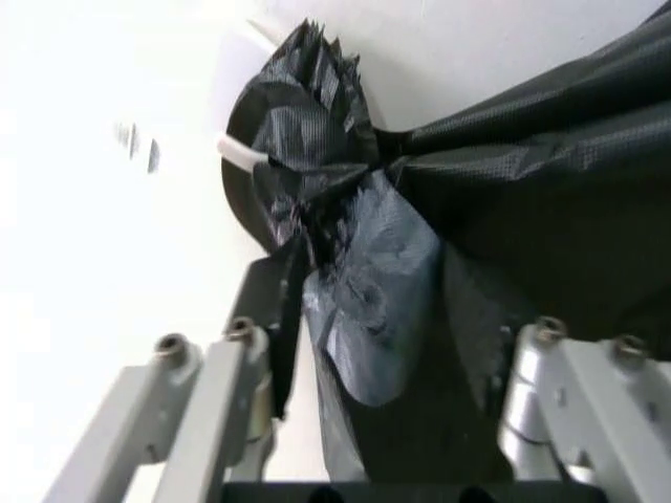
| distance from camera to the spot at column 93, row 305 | 0.24 metres. |
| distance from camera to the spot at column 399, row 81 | 0.15 metres. |
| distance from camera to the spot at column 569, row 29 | 0.13 metres. |
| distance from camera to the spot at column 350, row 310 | 0.12 metres. |
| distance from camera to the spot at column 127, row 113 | 0.18 metres. |
